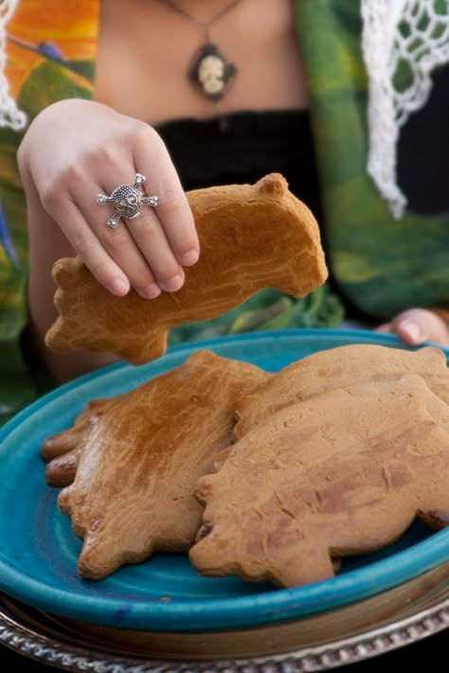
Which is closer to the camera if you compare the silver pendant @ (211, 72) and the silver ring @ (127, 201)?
Should be the silver ring.

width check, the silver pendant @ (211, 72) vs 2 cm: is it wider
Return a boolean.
true

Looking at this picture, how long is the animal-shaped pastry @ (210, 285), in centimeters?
Roughly 15.7 cm at its longest.

